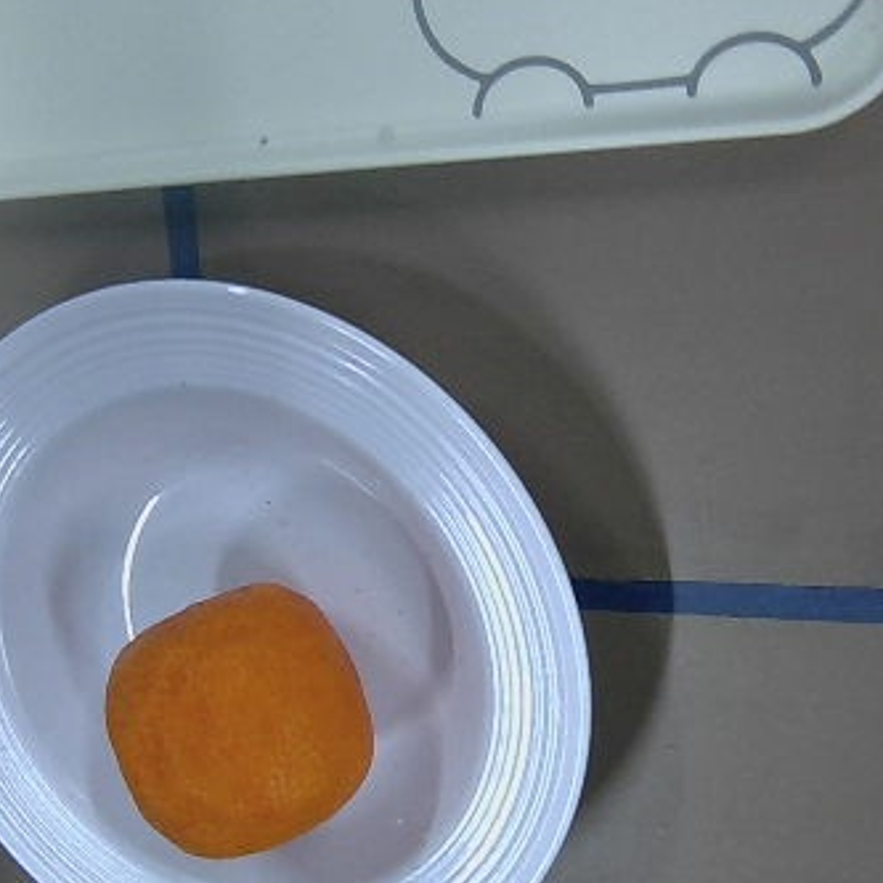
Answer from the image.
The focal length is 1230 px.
Query: If you guide a person facing the camera toward the white round plate at (168, 444) by clock directions, with 12 straight ahead, is it closer to 9 o'clock or 3 o'clock?
Result: 3 o'clock
Query: If the camera can't move and both are equally far away, which of the white round plate at (168, 444) or the orange at (237, 719) would need a more telephoto setting to fill the picture?
Result: the orange
